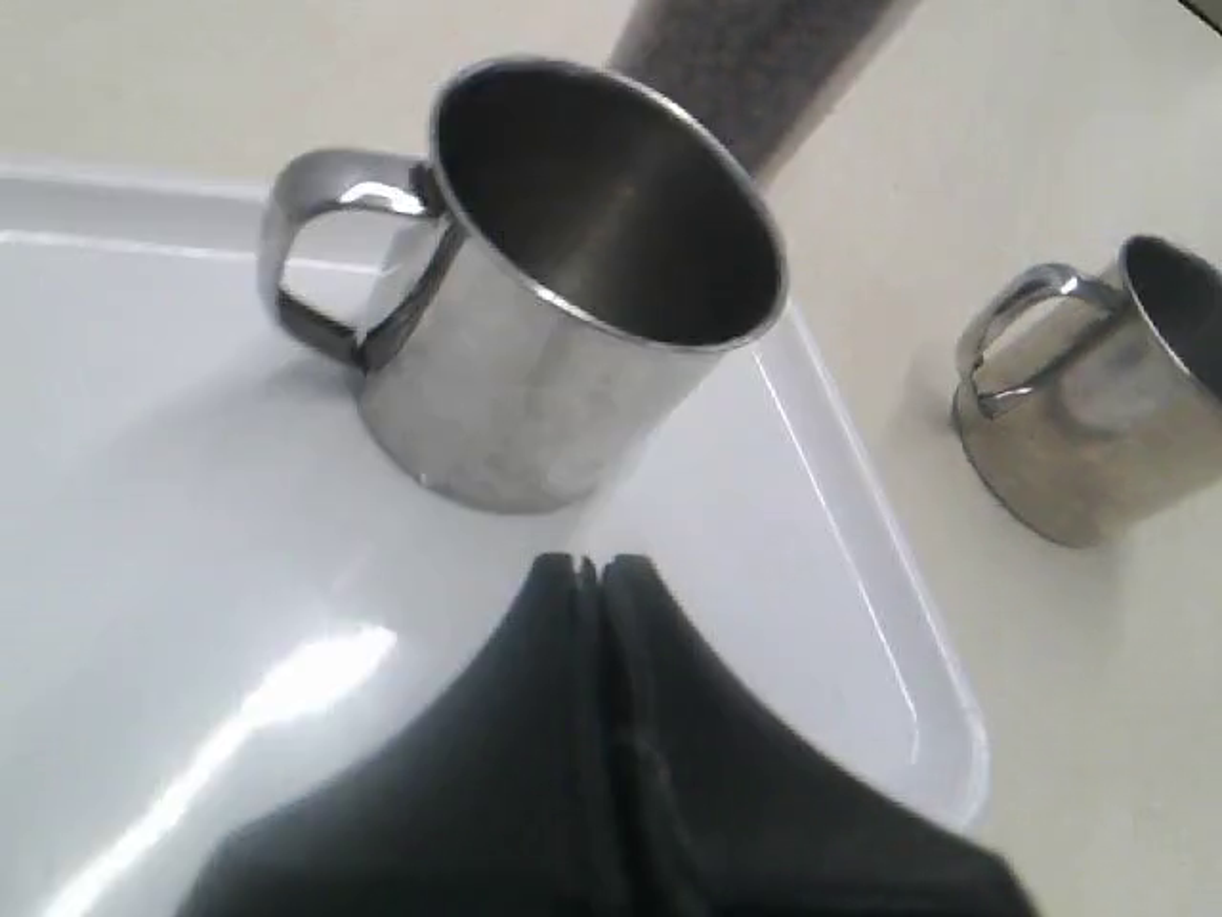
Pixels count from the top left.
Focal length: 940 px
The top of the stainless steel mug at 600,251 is 8.6 centimetres above the work surface.
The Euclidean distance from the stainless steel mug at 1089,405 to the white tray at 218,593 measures 26.3 centimetres.
